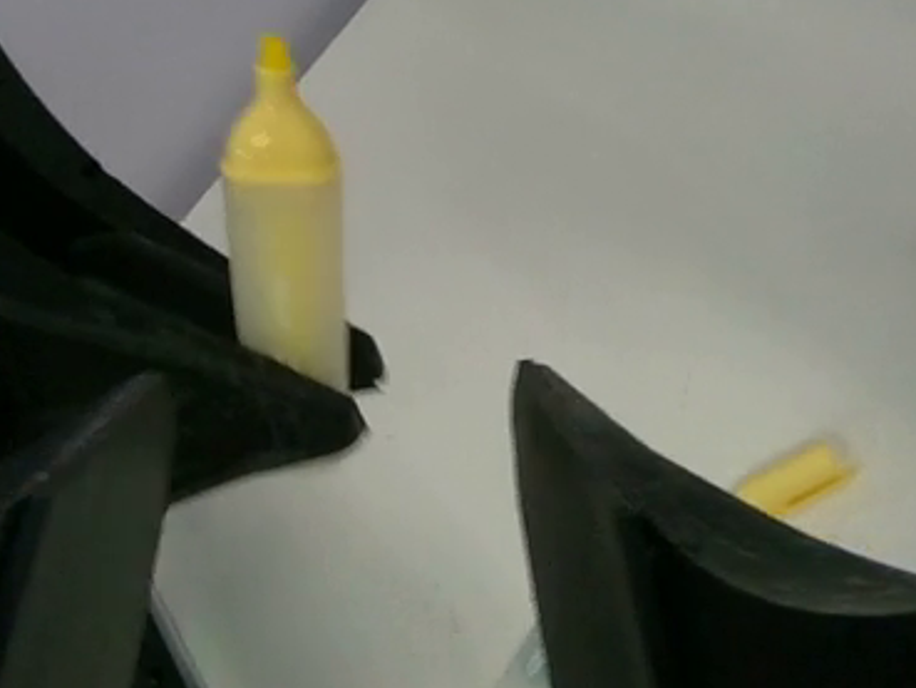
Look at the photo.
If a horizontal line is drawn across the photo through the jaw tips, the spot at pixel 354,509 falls below it.
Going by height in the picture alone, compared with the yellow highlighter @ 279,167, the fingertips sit lower.
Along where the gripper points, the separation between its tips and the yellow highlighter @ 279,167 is 5.5 centimetres.
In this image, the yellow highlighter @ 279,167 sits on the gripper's left.
